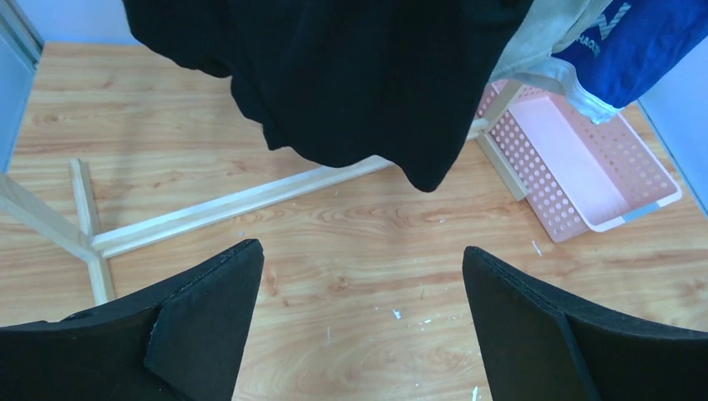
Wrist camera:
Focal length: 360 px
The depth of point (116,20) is 21.5 in.
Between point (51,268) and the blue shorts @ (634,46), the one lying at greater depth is point (51,268).
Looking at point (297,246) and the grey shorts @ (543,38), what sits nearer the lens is the grey shorts @ (543,38).
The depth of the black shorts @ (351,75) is 9.0 in.
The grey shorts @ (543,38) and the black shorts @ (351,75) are 5.8 in apart.
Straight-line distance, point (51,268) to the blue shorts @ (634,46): 24.6 in.
